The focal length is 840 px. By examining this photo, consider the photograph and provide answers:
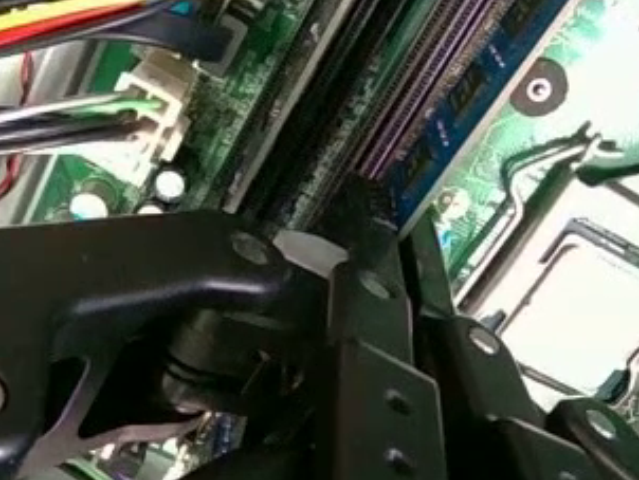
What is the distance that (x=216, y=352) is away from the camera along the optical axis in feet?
0.376

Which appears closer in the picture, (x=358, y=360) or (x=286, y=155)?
(x=358, y=360)

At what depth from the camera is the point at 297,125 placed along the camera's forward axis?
0.168m

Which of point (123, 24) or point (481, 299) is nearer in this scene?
point (123, 24)

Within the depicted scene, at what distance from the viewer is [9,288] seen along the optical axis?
88 mm

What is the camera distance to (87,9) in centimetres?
12.1

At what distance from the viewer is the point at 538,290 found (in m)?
0.185

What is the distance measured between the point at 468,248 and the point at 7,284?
0.118 metres

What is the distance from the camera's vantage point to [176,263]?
108 mm

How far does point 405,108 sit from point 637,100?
48 millimetres

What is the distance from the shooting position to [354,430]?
8.8cm

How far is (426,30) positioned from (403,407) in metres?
0.090

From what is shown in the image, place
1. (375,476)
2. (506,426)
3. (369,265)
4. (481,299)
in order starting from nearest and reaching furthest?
(375,476)
(506,426)
(369,265)
(481,299)

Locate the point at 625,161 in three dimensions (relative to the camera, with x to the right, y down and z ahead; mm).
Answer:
(64, -16, 178)

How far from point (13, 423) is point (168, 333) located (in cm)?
4.1

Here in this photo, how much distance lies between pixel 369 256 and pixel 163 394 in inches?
1.62

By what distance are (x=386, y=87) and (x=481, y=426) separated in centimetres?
8.0

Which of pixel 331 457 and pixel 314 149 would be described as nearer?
pixel 331 457

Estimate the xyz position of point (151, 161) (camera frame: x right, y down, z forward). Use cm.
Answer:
(-3.2, -1.5, 15.8)

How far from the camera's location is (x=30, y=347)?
0.082m

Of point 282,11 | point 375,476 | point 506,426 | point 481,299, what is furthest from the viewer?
point 481,299

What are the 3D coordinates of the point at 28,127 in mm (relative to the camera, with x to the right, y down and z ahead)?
(-46, -18, 133)

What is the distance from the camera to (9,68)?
0.587ft
